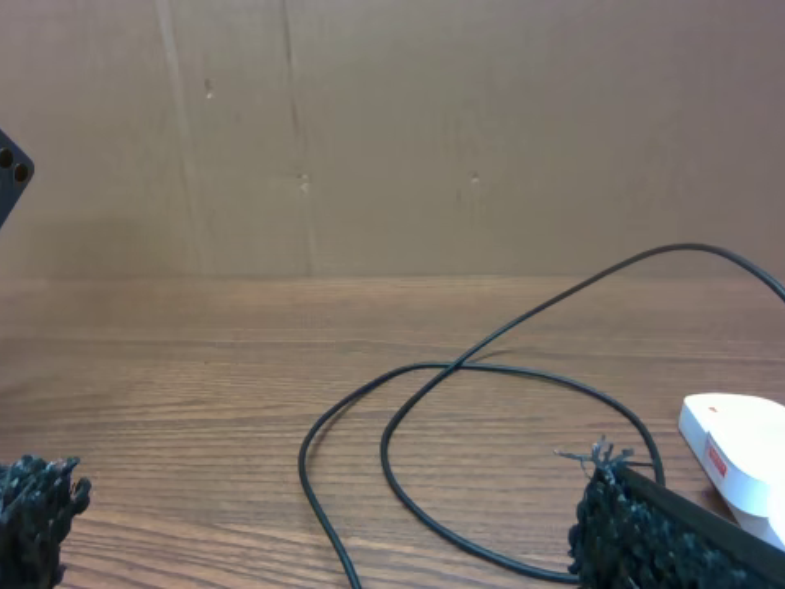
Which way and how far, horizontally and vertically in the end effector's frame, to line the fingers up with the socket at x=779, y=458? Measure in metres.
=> In the end effector's frame, pointing the fingers straight at the socket at x=779, y=458 calls for a shift of 0.222 metres right and 0.113 metres down.
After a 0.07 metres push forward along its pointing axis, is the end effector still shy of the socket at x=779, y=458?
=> Yes.
